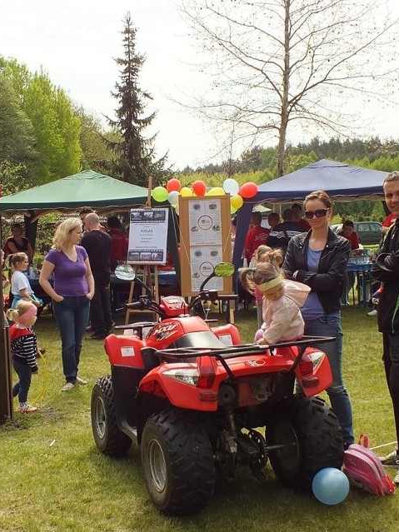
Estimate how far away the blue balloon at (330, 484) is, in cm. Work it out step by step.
Endpoints: (311, 486), (349, 486)
Actual size ≈ 20.6 cm
Size in pixels = 349 - 311 = 38 px
Focal length ≈ 560 px
Distance = focal length * actual size / size in pixels = 560 * 20.6 / 38 = 303.6 cm
